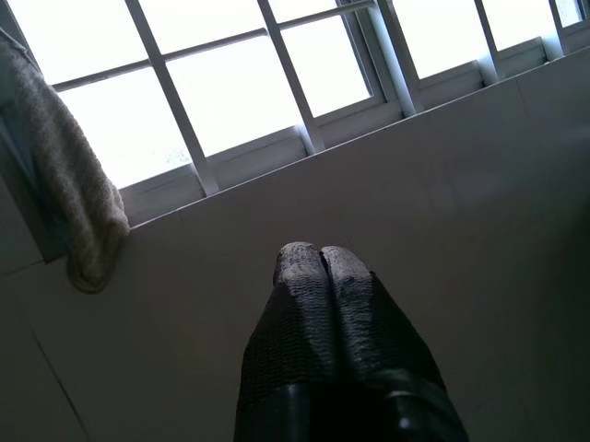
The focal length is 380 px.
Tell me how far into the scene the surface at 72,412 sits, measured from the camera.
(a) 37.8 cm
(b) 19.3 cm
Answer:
(a) 37.8 cm
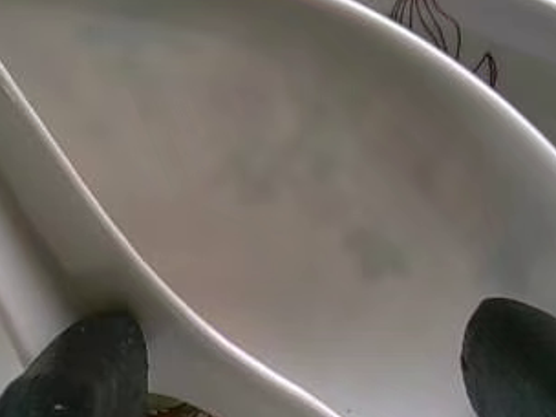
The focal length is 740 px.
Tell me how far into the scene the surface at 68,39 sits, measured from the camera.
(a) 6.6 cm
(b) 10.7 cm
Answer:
(b) 10.7 cm
